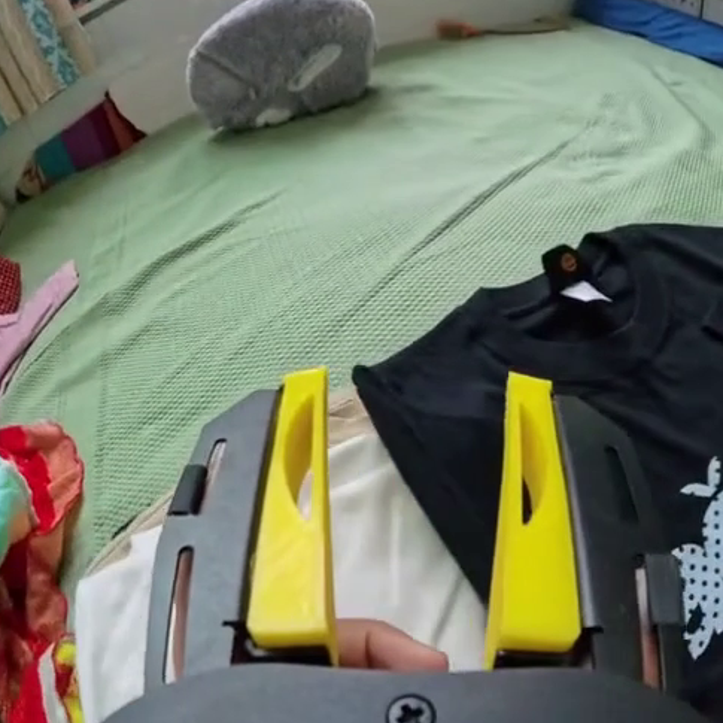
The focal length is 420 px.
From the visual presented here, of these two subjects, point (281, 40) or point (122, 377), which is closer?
point (122, 377)

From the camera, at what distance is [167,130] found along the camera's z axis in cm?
132.6

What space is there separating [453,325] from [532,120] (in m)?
0.667

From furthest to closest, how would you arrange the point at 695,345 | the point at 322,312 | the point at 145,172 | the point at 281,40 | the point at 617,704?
the point at 145,172 → the point at 281,40 → the point at 322,312 → the point at 695,345 → the point at 617,704

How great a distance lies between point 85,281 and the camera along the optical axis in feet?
2.677

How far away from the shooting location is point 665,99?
75.5cm

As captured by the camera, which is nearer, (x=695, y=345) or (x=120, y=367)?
(x=695, y=345)

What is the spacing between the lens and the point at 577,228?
52.4cm

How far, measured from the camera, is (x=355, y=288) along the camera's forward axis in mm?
539

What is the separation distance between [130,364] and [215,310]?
15.8 cm

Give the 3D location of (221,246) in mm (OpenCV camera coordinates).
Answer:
(-249, -203, 712)

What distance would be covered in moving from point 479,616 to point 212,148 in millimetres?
1245

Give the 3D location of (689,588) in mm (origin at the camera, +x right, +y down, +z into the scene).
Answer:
(278, 192, 251)

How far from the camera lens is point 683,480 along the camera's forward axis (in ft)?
0.983

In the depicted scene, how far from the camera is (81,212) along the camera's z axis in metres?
1.095

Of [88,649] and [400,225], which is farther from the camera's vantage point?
[400,225]

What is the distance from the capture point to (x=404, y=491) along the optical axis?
266 millimetres

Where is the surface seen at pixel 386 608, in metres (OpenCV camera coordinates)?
(0.012, 0.147, 0.223)

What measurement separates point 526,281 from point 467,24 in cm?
154.7

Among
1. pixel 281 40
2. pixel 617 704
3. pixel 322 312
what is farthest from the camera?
pixel 281 40

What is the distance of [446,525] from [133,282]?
28.52 inches

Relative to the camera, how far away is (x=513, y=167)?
2.178 ft

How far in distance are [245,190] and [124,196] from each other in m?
0.490
